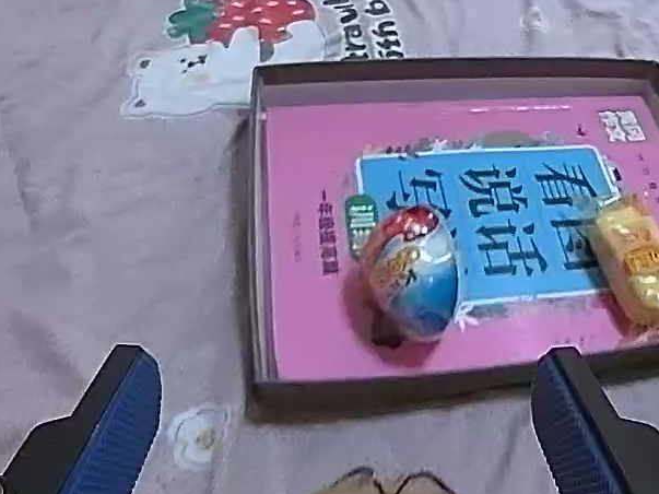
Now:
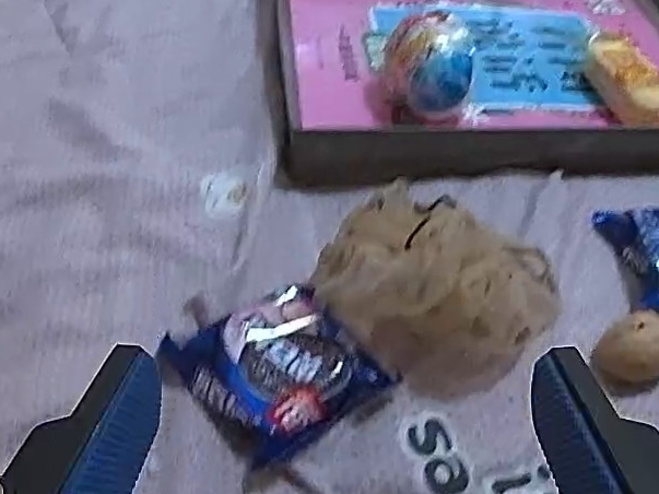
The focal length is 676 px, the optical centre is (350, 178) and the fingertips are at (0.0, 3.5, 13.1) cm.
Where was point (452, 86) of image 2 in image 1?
[434, 317]
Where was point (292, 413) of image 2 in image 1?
out of view
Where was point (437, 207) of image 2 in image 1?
[403, 490]
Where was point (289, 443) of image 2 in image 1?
out of view
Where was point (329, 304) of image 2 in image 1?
out of view
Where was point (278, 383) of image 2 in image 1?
out of view
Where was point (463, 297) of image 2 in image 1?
out of view
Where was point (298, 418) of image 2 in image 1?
out of view
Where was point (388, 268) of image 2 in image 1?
out of view
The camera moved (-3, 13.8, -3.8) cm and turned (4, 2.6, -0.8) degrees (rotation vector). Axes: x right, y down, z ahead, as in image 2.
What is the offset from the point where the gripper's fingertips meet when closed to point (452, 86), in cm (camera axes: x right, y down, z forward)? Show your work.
In image 1: (434, 317)
Lens distortion: small
Without the rotation = (434, 317) rotated by (-4, -2.6, 0.8) degrees = (402, 367)
Parallax in y = 367 - 86 = 281 px
Pixels from centre = 367 - 178 = 189 px
Depth = (focal length · move down - pixels from centre · move ahead) / parallax = (676 · 13.8 - 189 · (-3.8)) / 281 = (9328.8 - (-718.2)) / 281 = 10047 / 281 = 35.8 cm
Right of the camera = (x - centre x) · depth / focal length = (452 - 350) · 35.8 / 676 = 5.4 cm
Down from the camera = (y - centre y) · depth / focal length = (86 - 178) · 35.8 / 676 = -4.9 cm
Offset = (right, down, depth) - fingertips = (5.4, -4.9, 35.8) - (0.0, 3.5, 13.1) = (5.4, -8.4, 22.7) cm
If I closed now, would that point be between the fingertips? no
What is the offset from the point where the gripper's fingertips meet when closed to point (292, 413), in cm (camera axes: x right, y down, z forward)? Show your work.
In image 1: out of view, so can't triangulate
Depth ≈ 22.2 cm
Right of the camera ≈ -2.0 cm
Down from the camera ≈ 8.1 cm
Offset = (right, down, depth) - fingertips = (-2.0, 8.1, 22.2) - (0.0, 3.5, 13.1) = (-2.0, 4.6, 9.1) cm
If I closed now, would that point be between the fingertips? no
